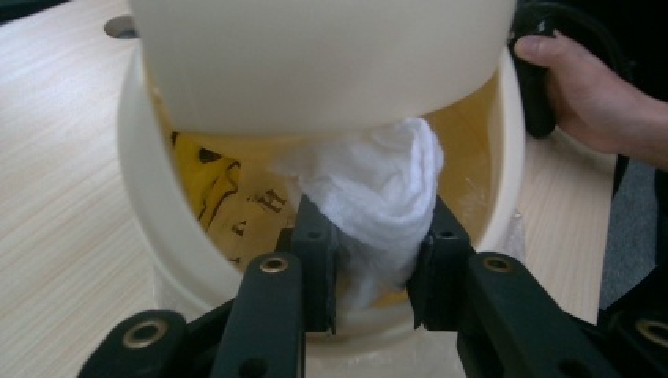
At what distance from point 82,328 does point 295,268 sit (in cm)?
20.2

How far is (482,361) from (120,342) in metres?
0.07

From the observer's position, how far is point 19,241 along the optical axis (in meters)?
0.22

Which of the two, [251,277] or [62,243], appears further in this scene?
[62,243]

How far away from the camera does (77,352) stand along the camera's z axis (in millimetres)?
193

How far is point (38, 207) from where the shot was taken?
239 millimetres

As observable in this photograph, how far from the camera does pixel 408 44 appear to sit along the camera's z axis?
96 mm

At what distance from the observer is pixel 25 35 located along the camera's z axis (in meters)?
0.34

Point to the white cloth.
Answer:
(378,189)

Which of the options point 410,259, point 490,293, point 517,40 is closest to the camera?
point 490,293

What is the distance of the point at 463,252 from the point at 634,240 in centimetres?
145.2

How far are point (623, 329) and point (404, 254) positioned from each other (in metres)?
0.04

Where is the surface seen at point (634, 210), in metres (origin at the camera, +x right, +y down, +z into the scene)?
(1.078, 0.078, 1.208)

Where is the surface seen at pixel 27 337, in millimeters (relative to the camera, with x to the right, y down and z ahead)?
(-174, 85, 194)

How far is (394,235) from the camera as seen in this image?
8.3 centimetres

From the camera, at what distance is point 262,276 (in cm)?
6.7

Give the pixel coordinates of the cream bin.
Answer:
(150,213)

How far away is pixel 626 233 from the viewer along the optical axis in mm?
1145

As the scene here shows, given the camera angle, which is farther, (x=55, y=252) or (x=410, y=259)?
(x=55, y=252)
